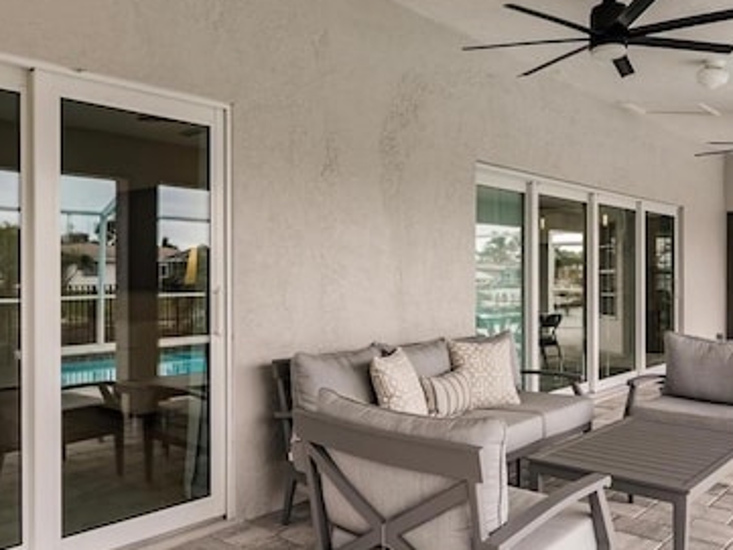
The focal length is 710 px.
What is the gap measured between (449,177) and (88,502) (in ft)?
10.5

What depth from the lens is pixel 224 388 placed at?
3.66m

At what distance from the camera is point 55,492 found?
3027mm

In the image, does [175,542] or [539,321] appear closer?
[175,542]

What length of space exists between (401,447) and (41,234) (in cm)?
187

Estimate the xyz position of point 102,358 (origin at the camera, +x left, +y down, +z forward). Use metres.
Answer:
(1.21, 0.38, 3.26)

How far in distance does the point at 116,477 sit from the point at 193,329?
0.79m

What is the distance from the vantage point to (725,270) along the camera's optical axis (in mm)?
10214

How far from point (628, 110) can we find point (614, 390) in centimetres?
297

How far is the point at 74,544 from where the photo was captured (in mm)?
3096

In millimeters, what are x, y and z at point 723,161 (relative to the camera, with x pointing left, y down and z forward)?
(-5055, -1604, 10036)

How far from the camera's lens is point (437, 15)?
16.0ft

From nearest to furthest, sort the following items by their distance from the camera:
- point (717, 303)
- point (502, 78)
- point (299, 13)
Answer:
point (299, 13), point (502, 78), point (717, 303)

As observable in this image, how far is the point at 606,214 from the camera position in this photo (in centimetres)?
758

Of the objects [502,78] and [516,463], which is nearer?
[516,463]

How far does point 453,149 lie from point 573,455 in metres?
2.64

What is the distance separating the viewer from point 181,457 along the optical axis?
11.8 feet

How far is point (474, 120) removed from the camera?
541 cm

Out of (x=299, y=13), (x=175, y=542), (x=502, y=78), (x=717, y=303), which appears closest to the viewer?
(x=175, y=542)

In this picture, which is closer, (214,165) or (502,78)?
(214,165)

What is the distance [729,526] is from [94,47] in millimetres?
3852

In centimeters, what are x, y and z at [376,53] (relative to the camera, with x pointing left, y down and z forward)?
(-7, -141, 455)

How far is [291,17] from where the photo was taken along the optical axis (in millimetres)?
3983
